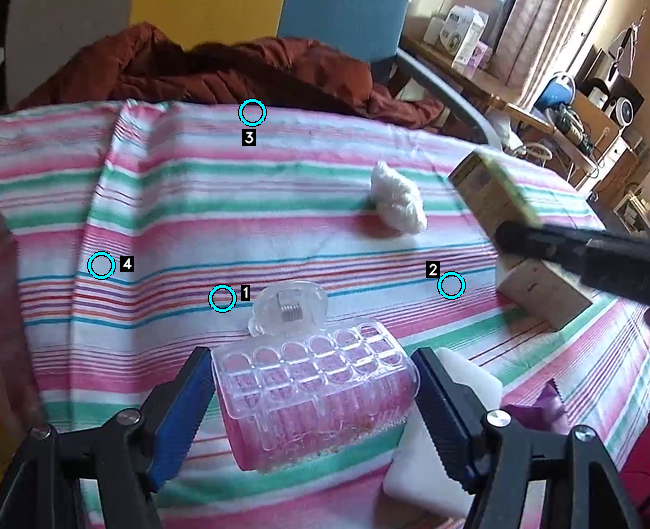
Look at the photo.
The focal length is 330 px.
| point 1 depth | 18cm |
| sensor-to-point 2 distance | 26cm |
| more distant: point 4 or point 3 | Point 3 |
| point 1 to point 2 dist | 18cm |
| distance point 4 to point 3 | 24cm |
